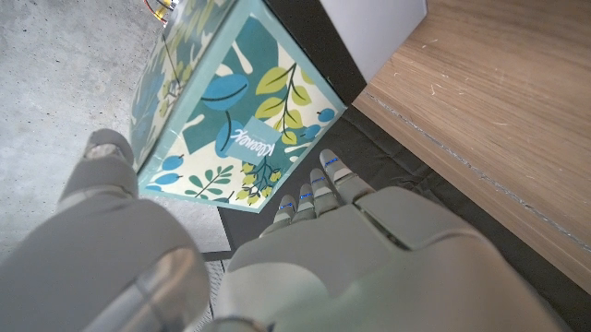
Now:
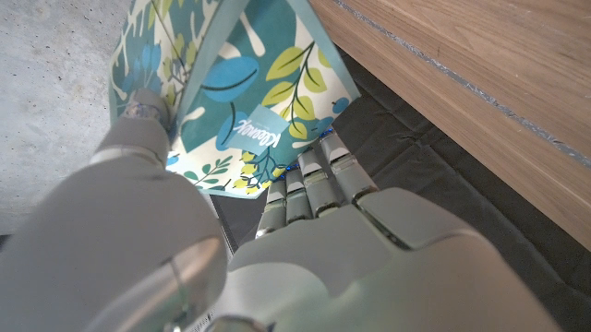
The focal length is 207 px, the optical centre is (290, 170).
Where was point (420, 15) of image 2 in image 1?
[388, 91]
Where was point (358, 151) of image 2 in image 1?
hidden
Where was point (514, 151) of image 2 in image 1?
[503, 206]
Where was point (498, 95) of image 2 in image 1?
[467, 159]
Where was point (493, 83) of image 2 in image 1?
[459, 150]
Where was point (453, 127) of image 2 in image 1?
[448, 175]
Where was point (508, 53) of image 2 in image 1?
[458, 131]
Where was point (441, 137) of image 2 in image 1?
[442, 182]
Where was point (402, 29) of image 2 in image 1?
[380, 97]
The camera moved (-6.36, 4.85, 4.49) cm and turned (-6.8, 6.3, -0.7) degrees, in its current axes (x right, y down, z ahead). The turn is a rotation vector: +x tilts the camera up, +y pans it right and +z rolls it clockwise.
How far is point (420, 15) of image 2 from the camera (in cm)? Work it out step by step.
In image 1: (388, 91)
Lens distortion: small, but non-square pixels can throw off triangulation
Depth by eye ≈ 31.0 cm
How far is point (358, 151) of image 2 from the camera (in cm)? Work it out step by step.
In image 1: hidden, so can't triangulate
Depth by eye ≈ 68.0 cm
